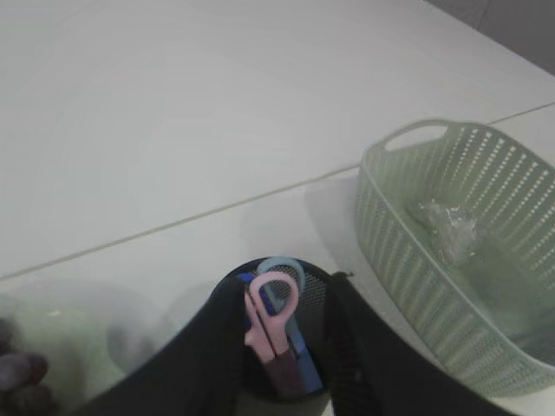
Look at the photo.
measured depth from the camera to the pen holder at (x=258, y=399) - 19.8 cm
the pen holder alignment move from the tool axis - left: 1.1 cm, then down: 8.6 cm
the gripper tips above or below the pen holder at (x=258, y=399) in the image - above
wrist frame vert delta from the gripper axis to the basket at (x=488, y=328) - down: 8.7 cm
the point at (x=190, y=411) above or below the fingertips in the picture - below
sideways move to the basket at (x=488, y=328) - right: 11.7 cm
